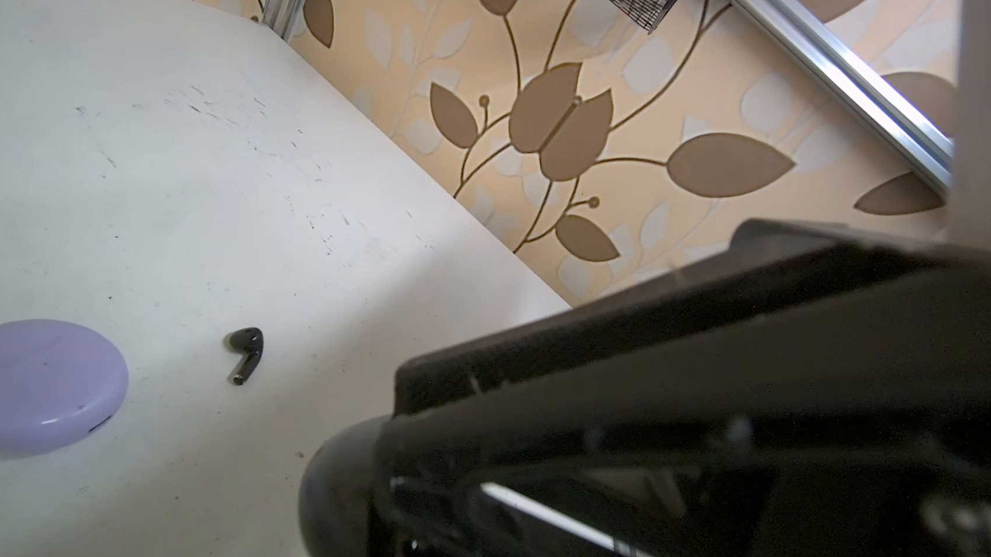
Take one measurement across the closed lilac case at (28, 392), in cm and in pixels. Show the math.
Actual size ≈ 4.7 cm
Opposite edges: (17, 321), (39, 454)
Size in pixels = sqrt((39 - 17)^2 + (454 - 321)^2) = 135 px
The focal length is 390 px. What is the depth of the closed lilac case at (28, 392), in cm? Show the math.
Depth = focal length * actual size / size in pixels = 390 * 4.7 / 135 = 13.6 cm
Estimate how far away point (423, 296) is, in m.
0.37
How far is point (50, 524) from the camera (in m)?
0.13
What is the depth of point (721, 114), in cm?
53.8
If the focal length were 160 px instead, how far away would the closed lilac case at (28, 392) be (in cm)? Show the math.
Depth = focal length * actual size / size in pixels = 160 * 4.7 / 135 = 5.6 cm
